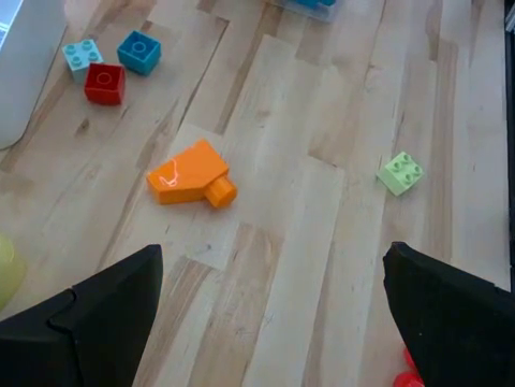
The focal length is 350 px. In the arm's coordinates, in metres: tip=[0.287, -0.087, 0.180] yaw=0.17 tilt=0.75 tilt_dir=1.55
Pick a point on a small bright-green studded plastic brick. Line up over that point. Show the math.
Small bright-green studded plastic brick: pixel (401, 172)
Where the gripper would land: (211, 308)
Gap right in the image ~ 0.186 m
Gap up in the image ~ 0.129 m
Image right, in the arm's axes = (cos(yaw), sin(yaw)) = (cos(0.17), sin(0.17)) = (0.986, 0.169)
Image up, in the arm's axes = (-sin(yaw), cos(yaw)) = (-0.169, 0.986)
Move = gap right * image right + gap up * image up = 0.186 * (0.986, 0.169) + 0.129 * (-0.169, 0.986) = (0.162, 0.159) m
Goal = tip + move = (0.287, -0.087) + (0.162, 0.159) = (0.449, 0.072) m
Length of the move = sqrt(0.162**2 + 0.159**2) = 0.227 m
Lined up already (within 0.02 m)? 0.227 >= 0.02, so no
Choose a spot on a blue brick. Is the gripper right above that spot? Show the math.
Blue brick: pixel (140, 52)
Where the gripper would land: (211, 308)
Gap right in the image ~ -0.081 m
Gap up in the image ~ 0.243 m
Image right, in the arm's axes = (cos(yaw), sin(yaw)) = (cos(0.17), sin(0.17)) = (0.986, 0.169)
Image up, in the arm's axes = (-sin(yaw), cos(yaw)) = (-0.169, 0.986)
Move = gap right * image right + gap up * image up = -0.081 * (0.986, 0.169) + 0.243 * (-0.169, 0.986) = (-0.121, 0.226) m
Goal = tip + move = (0.287, -0.087) + (-0.121, 0.226) = (0.166, 0.139) m
Length of the move = sqrt((-0.121)**2 + 0.226**2) = 0.256 m
Lined up (within 0.02 m)? 0.256 >= 0.02, so no
